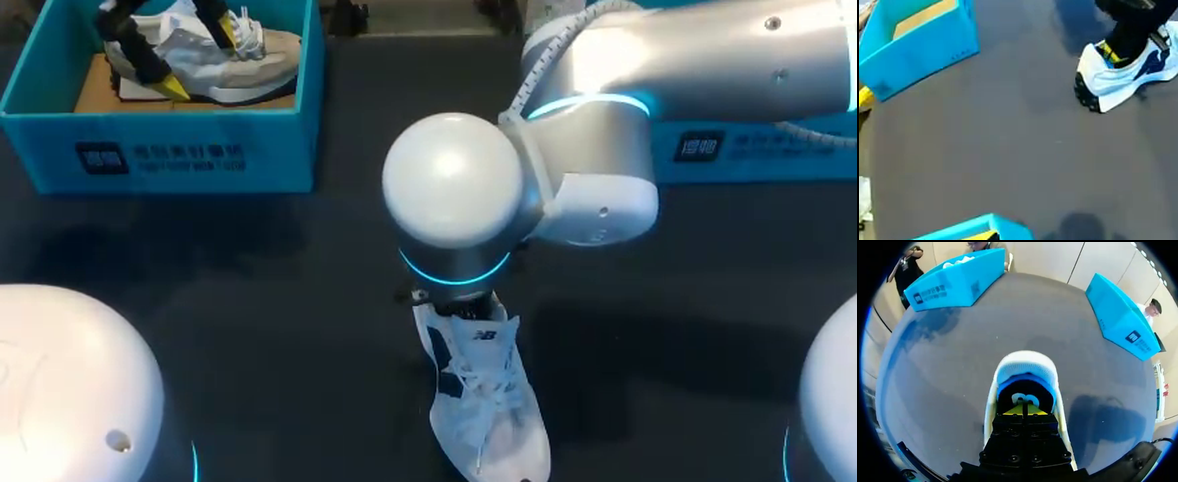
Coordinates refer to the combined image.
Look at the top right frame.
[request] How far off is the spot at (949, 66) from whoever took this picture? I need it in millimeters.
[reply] 593
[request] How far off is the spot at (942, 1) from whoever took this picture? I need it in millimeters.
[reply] 786
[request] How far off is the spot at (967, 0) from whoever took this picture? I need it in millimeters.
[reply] 617
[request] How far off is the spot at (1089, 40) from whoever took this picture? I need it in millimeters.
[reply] 523
